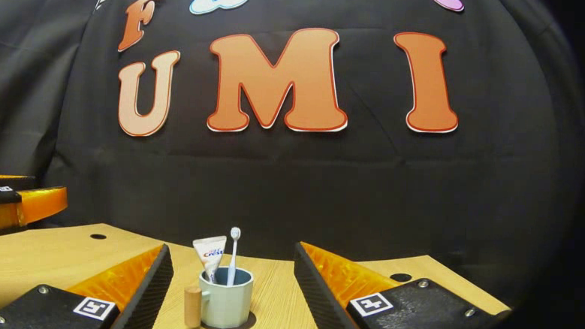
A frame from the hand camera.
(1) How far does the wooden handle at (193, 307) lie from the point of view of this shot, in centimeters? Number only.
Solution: 22.1
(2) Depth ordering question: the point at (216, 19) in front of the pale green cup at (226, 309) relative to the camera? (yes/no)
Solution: No.
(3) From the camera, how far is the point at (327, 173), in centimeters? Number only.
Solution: 56.3
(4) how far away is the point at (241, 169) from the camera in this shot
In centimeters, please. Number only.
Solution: 60.2
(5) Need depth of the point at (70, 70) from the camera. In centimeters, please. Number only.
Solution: 68.0
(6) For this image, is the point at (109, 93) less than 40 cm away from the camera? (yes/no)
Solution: No.
